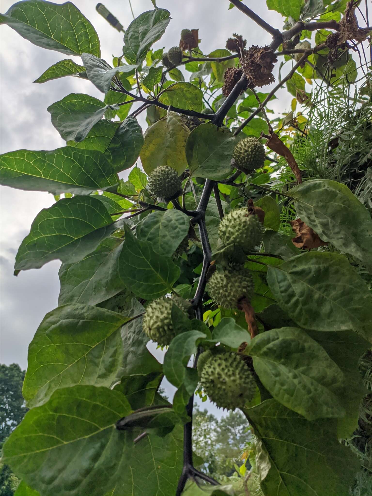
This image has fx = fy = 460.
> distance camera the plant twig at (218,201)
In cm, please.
43.1 cm
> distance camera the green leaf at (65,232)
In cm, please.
33.9 cm
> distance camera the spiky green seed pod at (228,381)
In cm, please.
28.6 cm
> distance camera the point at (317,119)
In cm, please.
50.5 cm
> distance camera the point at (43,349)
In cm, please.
34.7 cm
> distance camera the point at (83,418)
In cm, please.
29.3 cm
